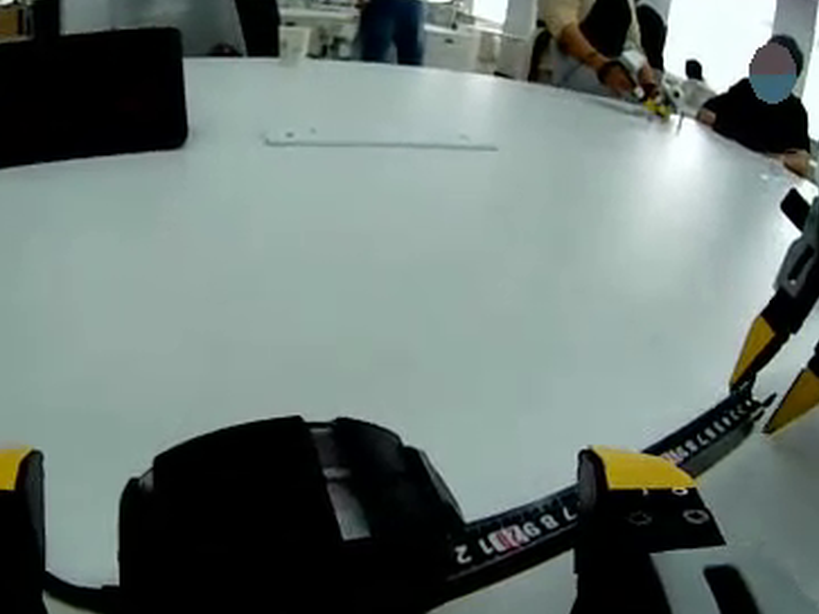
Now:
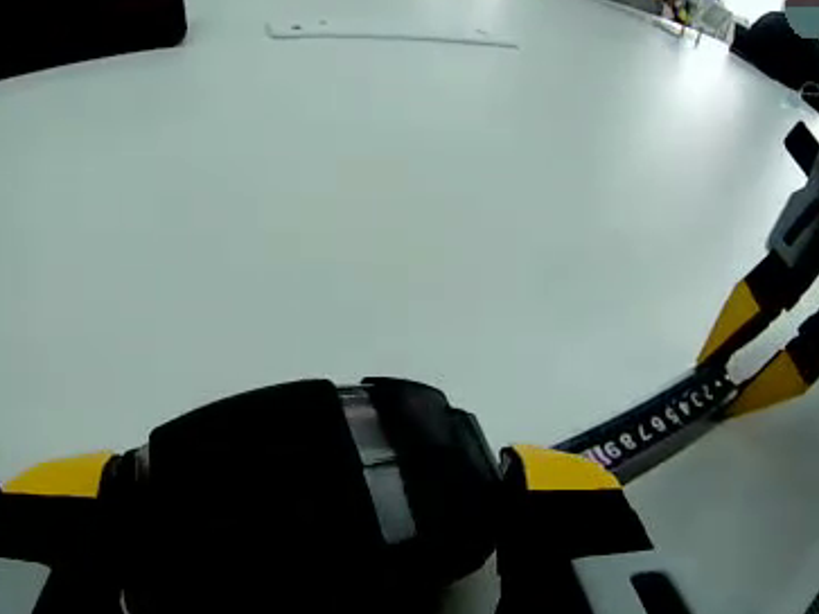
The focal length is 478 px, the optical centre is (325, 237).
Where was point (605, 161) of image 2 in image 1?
[584, 253]
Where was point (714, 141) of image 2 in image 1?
[694, 222]
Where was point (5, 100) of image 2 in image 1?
[14, 186]
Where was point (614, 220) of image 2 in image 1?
[591, 307]
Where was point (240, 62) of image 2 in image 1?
[237, 167]
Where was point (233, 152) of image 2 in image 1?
[229, 252]
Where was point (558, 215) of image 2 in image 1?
[535, 307]
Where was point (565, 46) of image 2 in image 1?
[548, 144]
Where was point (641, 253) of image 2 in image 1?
[618, 336]
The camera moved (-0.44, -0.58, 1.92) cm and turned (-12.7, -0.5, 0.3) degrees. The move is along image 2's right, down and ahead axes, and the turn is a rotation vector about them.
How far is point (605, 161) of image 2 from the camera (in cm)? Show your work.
In image 1: (584, 253)
Lens distortion: too large to triangulate
Estimated depth ~ 33.0 cm
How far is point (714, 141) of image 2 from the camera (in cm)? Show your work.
In image 1: (694, 222)
Lens distortion: too large to triangulate
Estimated depth ~ 42.0 cm
